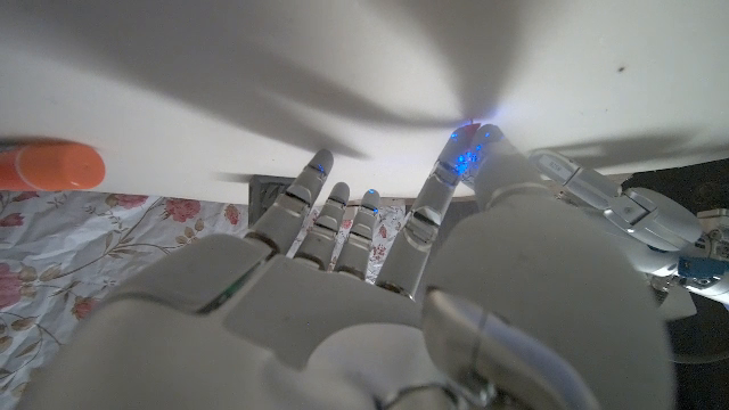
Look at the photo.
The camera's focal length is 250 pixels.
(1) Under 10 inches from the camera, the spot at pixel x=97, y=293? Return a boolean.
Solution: False
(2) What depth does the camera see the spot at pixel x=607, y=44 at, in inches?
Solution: About 3.4 inches
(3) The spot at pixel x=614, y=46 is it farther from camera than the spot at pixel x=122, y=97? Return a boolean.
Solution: False
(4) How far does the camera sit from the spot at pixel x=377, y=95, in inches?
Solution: About 4.5 inches
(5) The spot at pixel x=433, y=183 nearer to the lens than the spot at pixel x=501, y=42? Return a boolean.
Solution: False
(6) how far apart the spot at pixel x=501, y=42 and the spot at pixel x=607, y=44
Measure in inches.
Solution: About 1.5 inches
